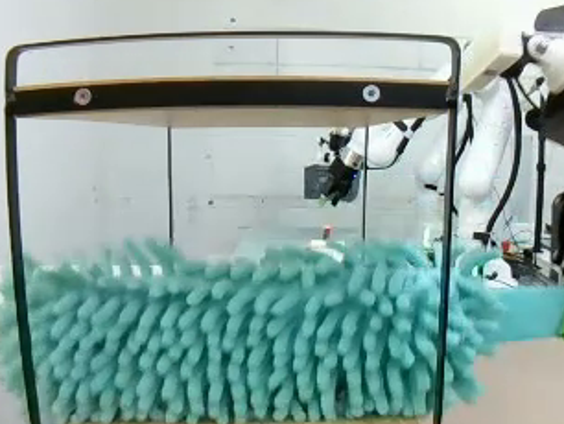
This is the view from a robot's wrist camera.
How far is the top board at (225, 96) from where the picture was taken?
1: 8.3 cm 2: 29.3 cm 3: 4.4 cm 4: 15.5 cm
2

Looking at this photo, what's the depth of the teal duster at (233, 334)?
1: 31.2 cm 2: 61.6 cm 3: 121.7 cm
1

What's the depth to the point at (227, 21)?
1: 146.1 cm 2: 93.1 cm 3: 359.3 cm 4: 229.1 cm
3

